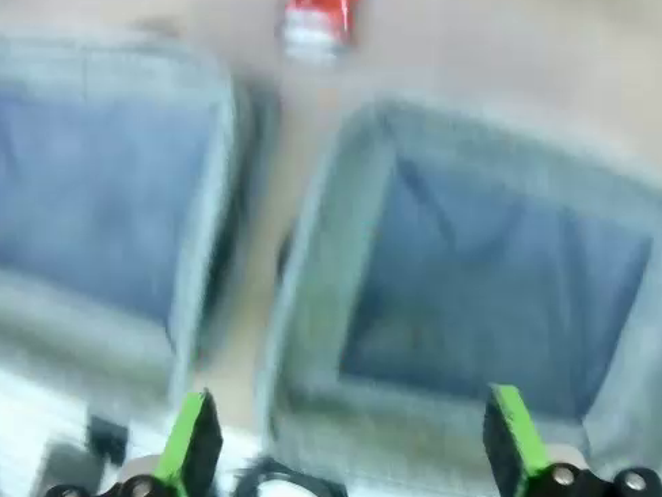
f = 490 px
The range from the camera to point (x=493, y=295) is 0.320 m.
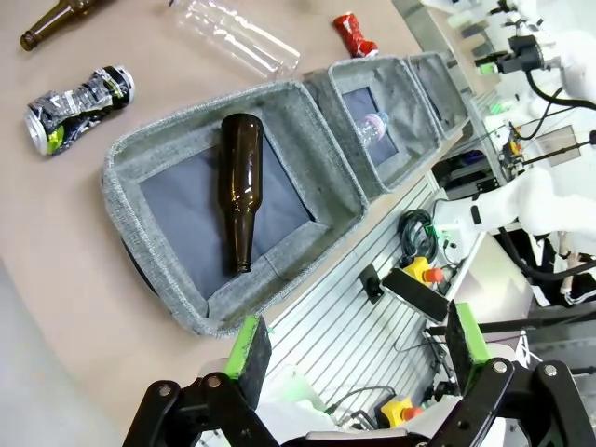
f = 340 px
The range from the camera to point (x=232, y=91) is 0.467 m.
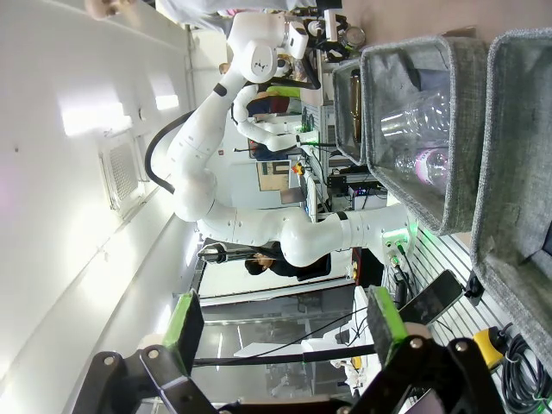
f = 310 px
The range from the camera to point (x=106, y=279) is 2.262 m.
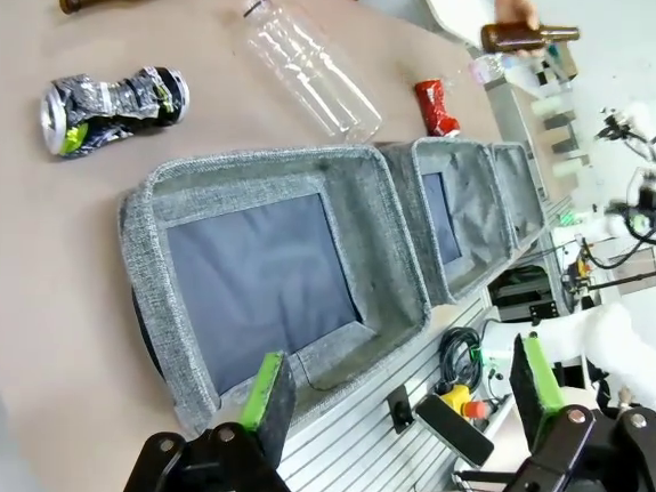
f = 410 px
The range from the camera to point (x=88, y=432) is 0.264 m.
